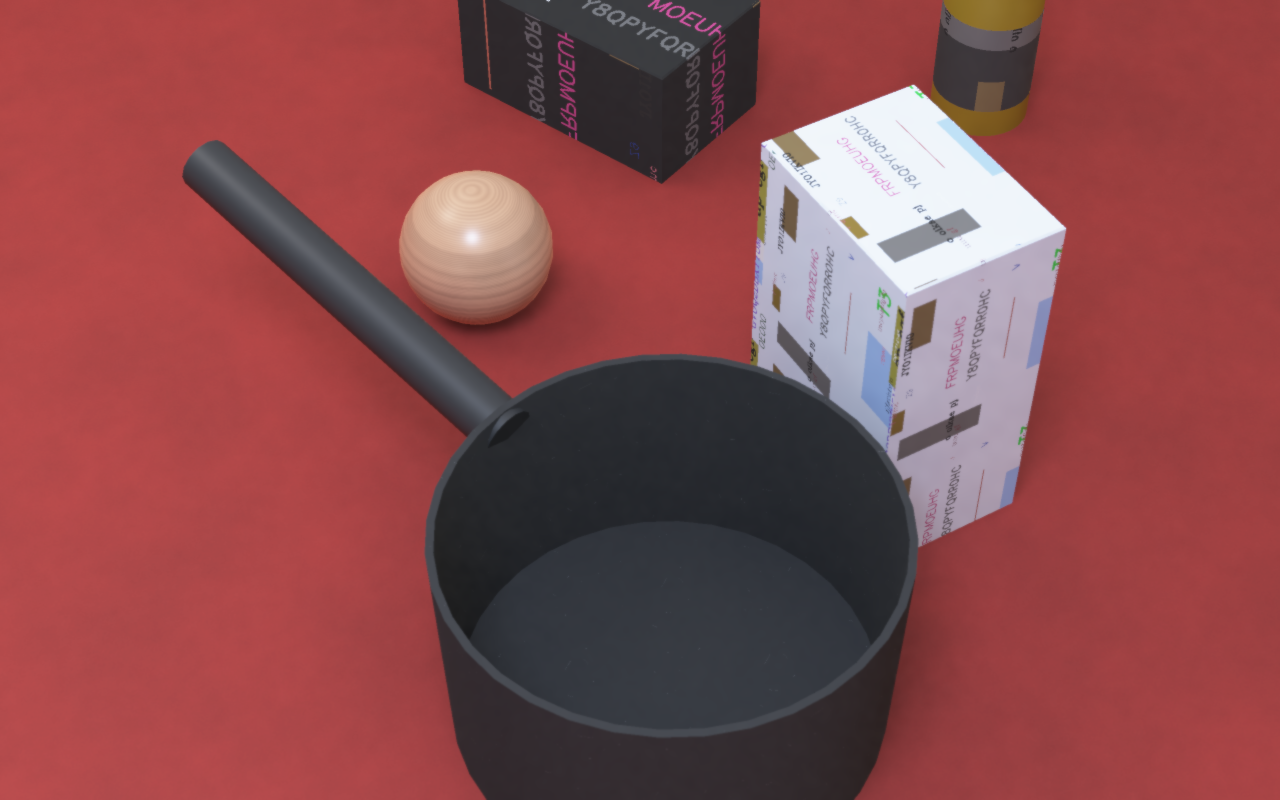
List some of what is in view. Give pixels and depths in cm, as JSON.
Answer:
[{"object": "ball", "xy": [476, 247], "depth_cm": 87.2}]

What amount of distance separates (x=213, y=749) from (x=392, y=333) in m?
0.168

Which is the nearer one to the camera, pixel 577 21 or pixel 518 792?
pixel 518 792

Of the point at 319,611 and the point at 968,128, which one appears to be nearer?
the point at 319,611

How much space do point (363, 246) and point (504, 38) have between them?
0.126 metres

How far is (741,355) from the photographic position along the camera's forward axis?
90.7cm

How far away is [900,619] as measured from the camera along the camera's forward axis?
0.693 metres

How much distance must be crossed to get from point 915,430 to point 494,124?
33.0cm

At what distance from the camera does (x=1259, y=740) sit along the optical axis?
770 mm

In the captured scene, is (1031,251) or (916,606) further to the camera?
(916,606)

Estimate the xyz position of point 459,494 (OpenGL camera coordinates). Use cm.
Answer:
(-6.5, -3.4, -74.9)

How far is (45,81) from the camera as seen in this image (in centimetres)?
103.8

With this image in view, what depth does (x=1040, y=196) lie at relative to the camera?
97.7 cm

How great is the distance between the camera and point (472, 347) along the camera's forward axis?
2.987ft

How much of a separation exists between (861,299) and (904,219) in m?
0.032

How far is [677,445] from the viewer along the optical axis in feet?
2.644

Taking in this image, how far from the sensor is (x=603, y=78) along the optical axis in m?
0.963

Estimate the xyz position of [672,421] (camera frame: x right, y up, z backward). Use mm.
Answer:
(12, -8, -796)
